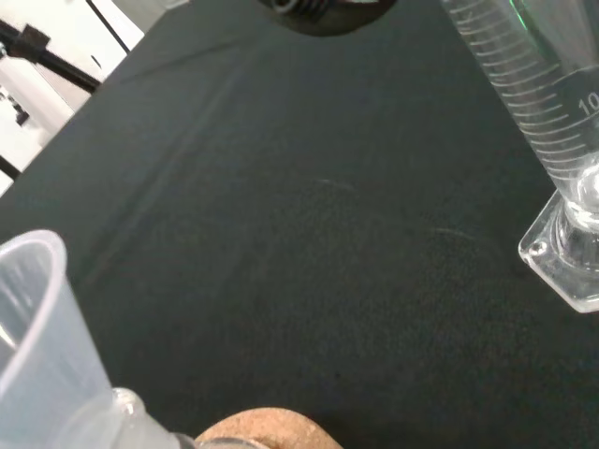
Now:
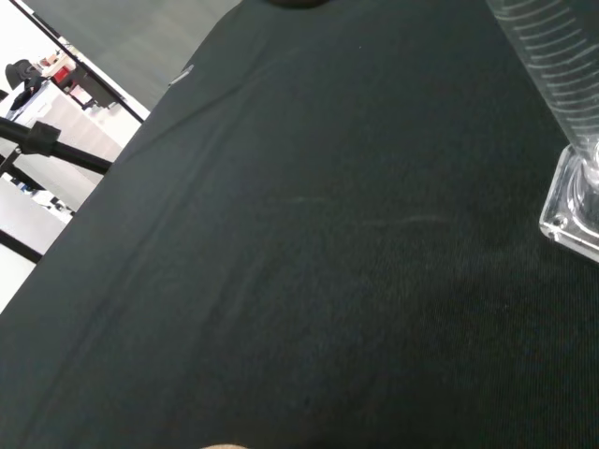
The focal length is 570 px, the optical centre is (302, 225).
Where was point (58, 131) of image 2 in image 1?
[48, 38]
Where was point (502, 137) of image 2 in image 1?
[530, 172]
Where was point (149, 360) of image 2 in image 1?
[167, 305]
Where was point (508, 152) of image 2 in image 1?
[535, 189]
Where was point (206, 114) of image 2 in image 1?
[213, 57]
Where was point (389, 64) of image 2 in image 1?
[421, 62]
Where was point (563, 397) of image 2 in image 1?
[567, 412]
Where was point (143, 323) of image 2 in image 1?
[157, 267]
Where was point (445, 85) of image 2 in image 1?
[477, 104]
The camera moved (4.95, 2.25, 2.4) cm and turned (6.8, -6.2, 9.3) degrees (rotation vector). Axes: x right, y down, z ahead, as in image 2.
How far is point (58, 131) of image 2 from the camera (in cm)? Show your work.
Same point in image 1: (48, 38)
Lens distortion: small
With the camera's turn undone = (48, 38) rotated by (-6.8, 6.2, -9.3) degrees = (105, 152)
Shift in x = 105 − 58 = 47 px
Pixels from centre = 105 − 302 = -197 px
Depth = (focal length × move right − pixels from centre × move ahead) / shift = (570 × 4.95 − (-197) × 2.4) / 47 = (2821.5 − (-472.8)) / 47 = 3294.3 / 47 = 70.1 cm
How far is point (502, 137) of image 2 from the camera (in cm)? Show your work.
Same point in image 1: (530, 172)
Lens distortion: small
With the camera's turn undone = (530, 172) rotated by (-6.8, 6.2, -9.3) degrees = (596, 196)
Shift in x = 596 − 502 = 94 px
Pixels from centre = 596 − 302 = 294 px
Depth = (focal length × move right − pixels from centre × move ahead) / shift = (570 × 4.95 − 294 × 2.4) / 94 = (2821.5 − 705.6) / 94 = 2115.9 / 94 = 22.5 cm
